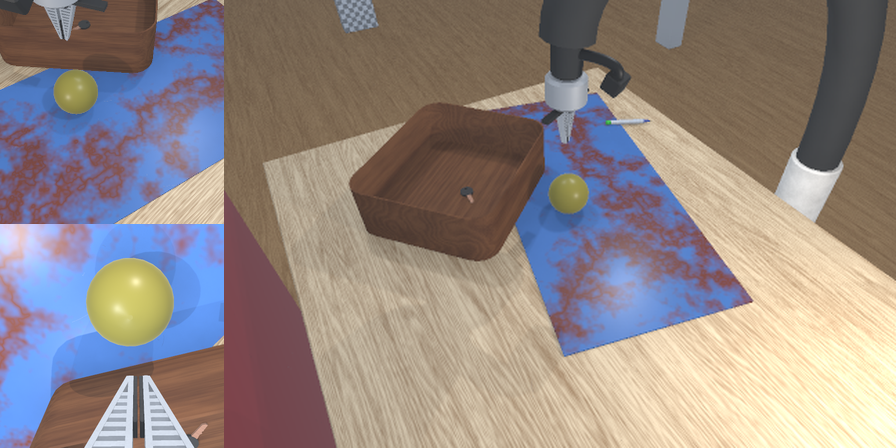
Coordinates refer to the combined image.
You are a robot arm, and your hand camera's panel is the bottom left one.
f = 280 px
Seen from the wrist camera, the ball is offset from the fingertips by 5 millimetres to the left.
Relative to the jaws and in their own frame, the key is 64 millimetres to the right, 153 millimetres down and 131 millimetres forward.
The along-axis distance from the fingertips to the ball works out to 71 millimetres.
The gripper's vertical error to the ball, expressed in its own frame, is 15 millimetres up.
